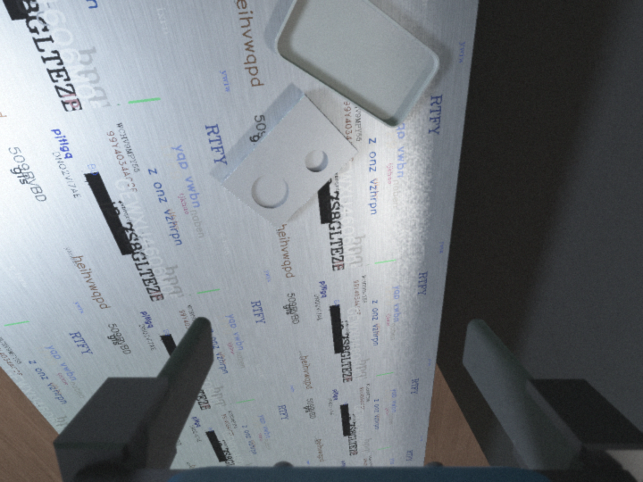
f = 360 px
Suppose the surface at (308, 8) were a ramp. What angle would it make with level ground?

0 deg

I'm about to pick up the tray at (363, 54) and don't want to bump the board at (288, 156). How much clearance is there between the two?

0.6 inches

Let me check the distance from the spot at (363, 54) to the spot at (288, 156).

4.6 inches

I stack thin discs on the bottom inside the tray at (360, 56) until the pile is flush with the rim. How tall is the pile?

0.3 inches

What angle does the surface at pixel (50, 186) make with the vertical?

90 deg

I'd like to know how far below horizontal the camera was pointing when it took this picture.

57 deg

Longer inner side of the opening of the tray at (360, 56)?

5.5 inches

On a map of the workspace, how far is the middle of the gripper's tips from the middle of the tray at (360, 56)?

4.3 inches

